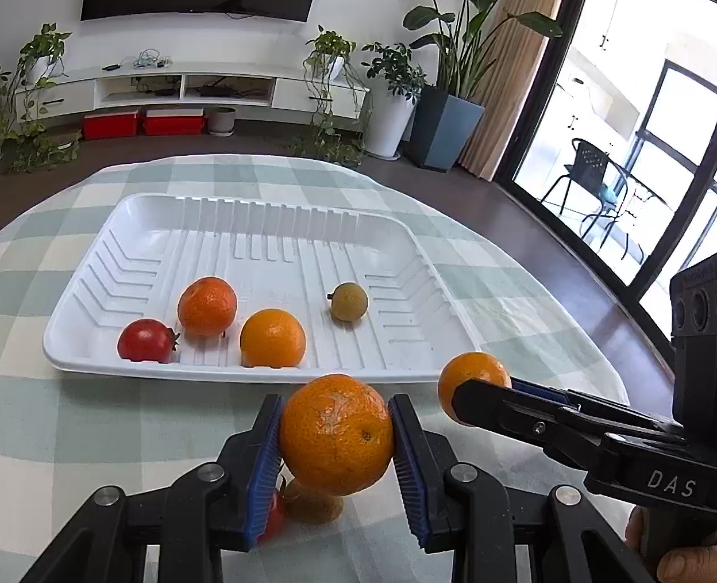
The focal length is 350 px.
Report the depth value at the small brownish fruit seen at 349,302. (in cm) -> 25.3
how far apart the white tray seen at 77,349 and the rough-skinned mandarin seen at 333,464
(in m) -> 0.178
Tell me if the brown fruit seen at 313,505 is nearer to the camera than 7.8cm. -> no
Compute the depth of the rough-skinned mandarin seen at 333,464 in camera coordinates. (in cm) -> 9.3
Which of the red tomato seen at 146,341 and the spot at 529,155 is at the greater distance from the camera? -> spot at 529,155
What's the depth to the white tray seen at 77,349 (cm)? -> 16.3
